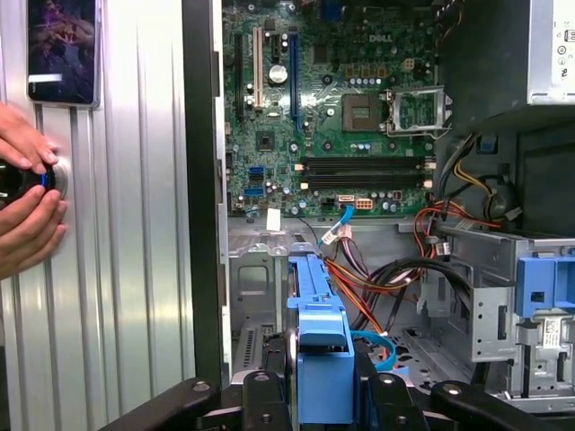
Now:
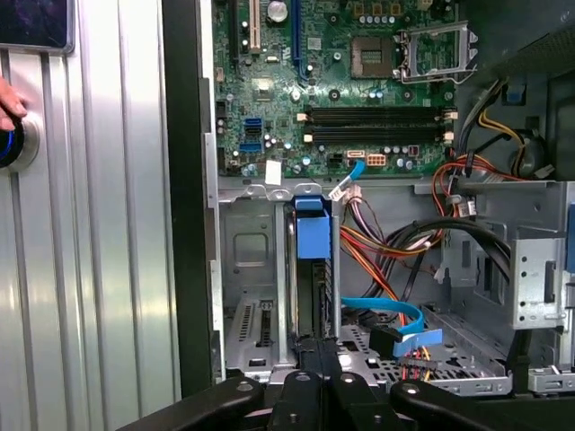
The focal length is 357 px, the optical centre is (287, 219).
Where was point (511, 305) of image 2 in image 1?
[471, 342]
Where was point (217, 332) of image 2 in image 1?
[226, 364]
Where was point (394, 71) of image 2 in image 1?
[381, 125]
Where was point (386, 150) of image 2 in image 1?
[373, 195]
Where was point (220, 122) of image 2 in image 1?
[228, 171]
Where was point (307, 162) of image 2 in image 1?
[303, 205]
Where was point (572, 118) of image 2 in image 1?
[536, 169]
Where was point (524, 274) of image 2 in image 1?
[480, 316]
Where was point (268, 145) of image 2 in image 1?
[269, 190]
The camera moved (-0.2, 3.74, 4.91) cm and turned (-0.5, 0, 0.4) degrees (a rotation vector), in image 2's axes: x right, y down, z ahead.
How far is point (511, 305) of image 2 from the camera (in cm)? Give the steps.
In image 1: (471, 342)
Lens distortion: small
With the camera's turn undone = (471, 342) rotated by (0.5, 0, -0.4) degrees = (471, 337)
Shift in x = 471 - 511 = -40 px
Pixels from centre = 471 - 287 = 184 px
Depth = (focal length * move right - pixels from centre * move ahead) / shift = (357 * (-0.2) - 184 * 4.91) / (-40) = (-71.4 - 903.44) / (-40) = -974.84 / (-40) = 24.4 cm
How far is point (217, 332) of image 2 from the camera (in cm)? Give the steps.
In image 1: (226, 364)
Lens distortion: small
With the camera's turn undone = (226, 364) rotated by (0.5, 0, -0.4) degrees = (227, 361)
Shift in y = 361 - 332 = 29 px
Pixels from centre = 361 - 219 = 142 px
Depth = (focal length * move down - pixels from centre * move ahead) / shift = (357 * 3.74 - 142 * 4.91) / 29 = (1335.18 - 697.22) / 29 = 637.96 / 29 = 22.0 cm
